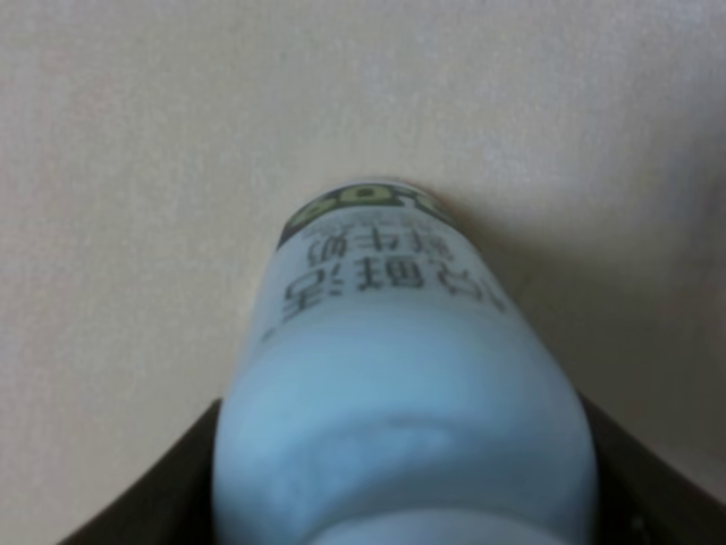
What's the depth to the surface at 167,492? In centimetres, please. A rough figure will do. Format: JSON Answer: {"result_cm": 9}
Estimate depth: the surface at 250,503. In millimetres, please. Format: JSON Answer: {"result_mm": 80}
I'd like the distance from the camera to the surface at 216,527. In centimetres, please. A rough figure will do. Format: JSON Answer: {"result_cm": 9}
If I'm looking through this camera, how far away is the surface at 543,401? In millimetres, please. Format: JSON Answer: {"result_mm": 87}
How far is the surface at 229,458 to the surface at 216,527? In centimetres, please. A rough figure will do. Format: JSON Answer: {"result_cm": 1}
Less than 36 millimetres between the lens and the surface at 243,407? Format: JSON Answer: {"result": false}
